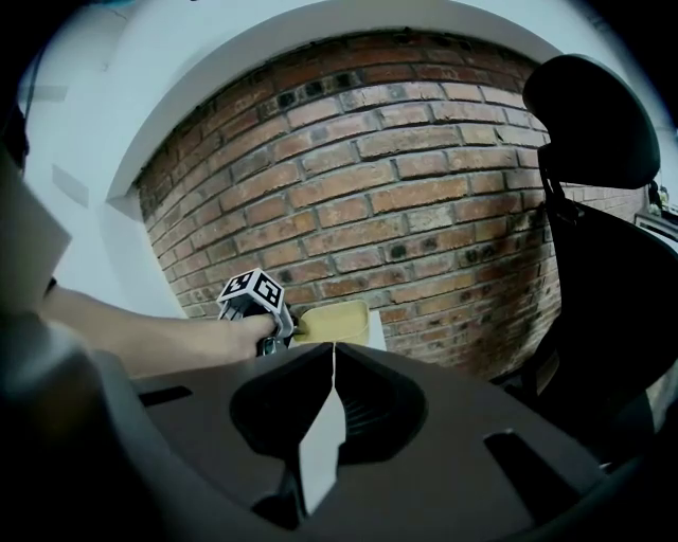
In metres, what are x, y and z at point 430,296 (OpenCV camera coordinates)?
(0.247, 0.077, 0.392)

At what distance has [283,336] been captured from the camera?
244 millimetres

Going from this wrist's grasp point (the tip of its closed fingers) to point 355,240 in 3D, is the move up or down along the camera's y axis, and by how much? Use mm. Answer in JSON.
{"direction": "up", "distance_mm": 116}

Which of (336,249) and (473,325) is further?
(473,325)

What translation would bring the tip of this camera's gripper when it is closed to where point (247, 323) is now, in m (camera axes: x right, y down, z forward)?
(-0.119, 0.023, 0.091)

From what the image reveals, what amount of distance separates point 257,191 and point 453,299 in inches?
23.01

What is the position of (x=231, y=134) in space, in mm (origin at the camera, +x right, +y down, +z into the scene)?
(-267, -334, 286)

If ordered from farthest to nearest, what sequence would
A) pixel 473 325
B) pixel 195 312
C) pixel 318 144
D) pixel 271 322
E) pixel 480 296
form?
pixel 195 312 → pixel 473 325 → pixel 480 296 → pixel 318 144 → pixel 271 322

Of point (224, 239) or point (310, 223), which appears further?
point (224, 239)

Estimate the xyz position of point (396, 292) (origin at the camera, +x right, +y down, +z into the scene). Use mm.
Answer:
(151, 63, 398)

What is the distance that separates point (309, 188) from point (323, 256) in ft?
0.521

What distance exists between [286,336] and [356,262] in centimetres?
22.4

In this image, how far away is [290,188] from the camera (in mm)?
331

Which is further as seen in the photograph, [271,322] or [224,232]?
[224,232]

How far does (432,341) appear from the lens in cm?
45.2

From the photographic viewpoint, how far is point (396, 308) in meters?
0.416

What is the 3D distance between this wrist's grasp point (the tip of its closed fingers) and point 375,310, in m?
0.339

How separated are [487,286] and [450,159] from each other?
0.359 m

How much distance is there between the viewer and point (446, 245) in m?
0.339

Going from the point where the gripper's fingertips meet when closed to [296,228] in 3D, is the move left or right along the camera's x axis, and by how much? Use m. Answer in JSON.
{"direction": "left", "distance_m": 0.092}

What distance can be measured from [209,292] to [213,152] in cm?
44.2

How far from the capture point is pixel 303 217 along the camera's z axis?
352 mm

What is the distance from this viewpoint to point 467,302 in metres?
0.387

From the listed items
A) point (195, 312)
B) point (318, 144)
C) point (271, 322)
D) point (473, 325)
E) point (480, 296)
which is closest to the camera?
point (271, 322)

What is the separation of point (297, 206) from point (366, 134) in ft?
0.710

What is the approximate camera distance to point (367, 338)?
0.334m

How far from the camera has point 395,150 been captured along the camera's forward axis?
280 millimetres
